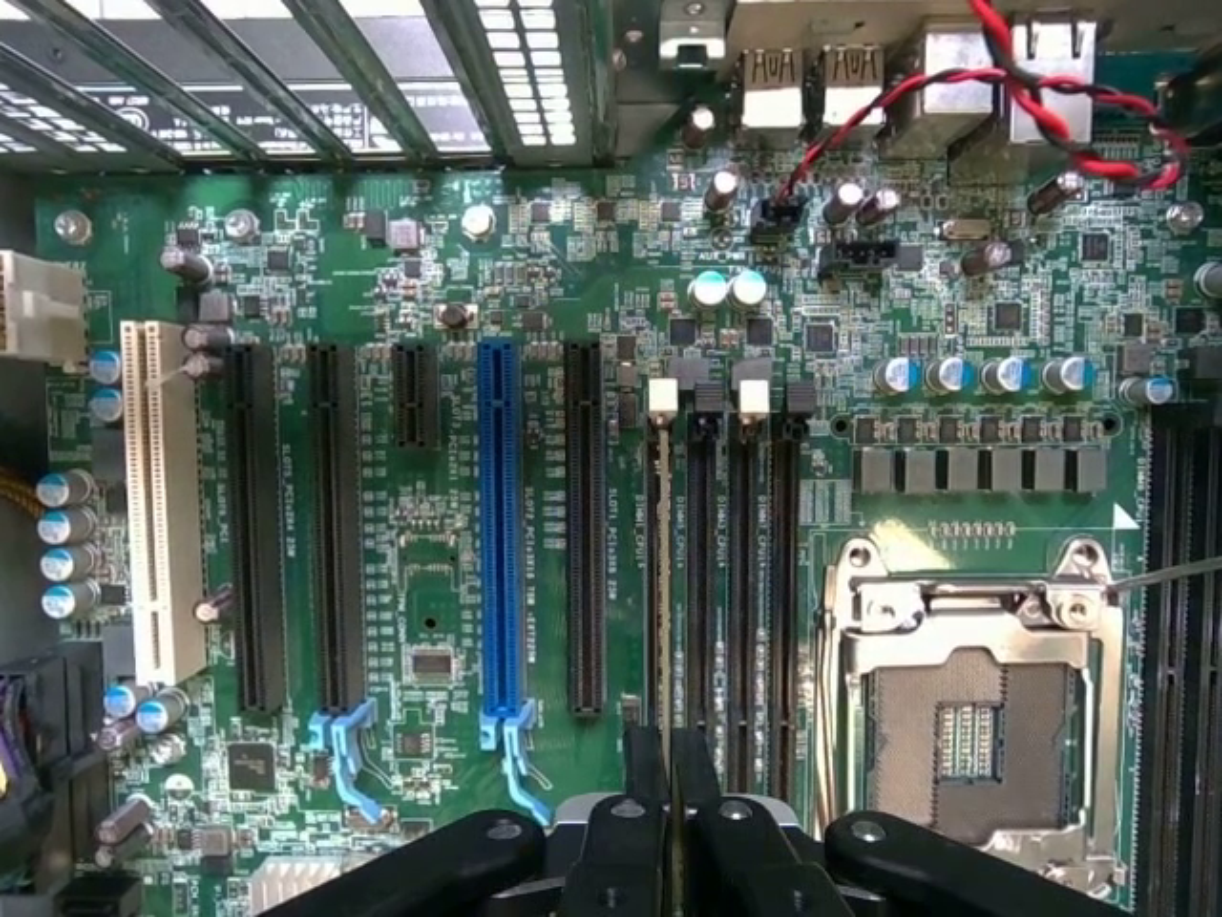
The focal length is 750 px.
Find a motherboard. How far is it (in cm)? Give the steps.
Location: (485, 472)
Edge pixels: (48, 529), (1146, 515)
Size in the image = sqrt((1146 - 48)^2 + (529 - 515)^2) = 1098 px
Real size ≈ 27.2 cm
Depth = focal length * real size / size in the image = 750 * 27.2 / 1098 = 18.6 cm
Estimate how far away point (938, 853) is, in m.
0.10
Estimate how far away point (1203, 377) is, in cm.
17.8
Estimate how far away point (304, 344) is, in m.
0.19
